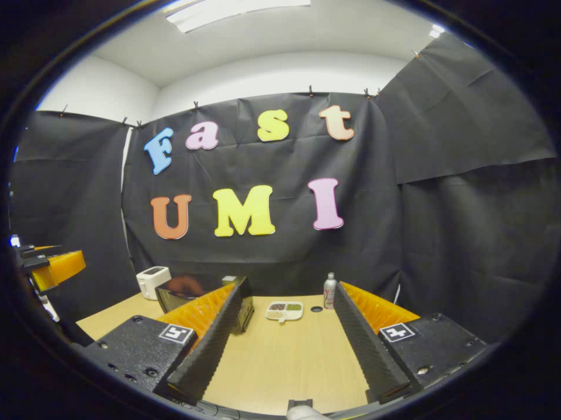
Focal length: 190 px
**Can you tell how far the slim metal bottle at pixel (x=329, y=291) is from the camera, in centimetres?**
Roughly 69.7cm

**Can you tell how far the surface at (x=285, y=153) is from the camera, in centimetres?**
Roughly 103.6cm

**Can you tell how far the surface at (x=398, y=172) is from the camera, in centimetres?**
Roughly 88.1cm

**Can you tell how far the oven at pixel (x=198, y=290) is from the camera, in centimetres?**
Roughly 58.9cm

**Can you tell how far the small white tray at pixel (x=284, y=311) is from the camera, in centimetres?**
Roughly 68.5cm

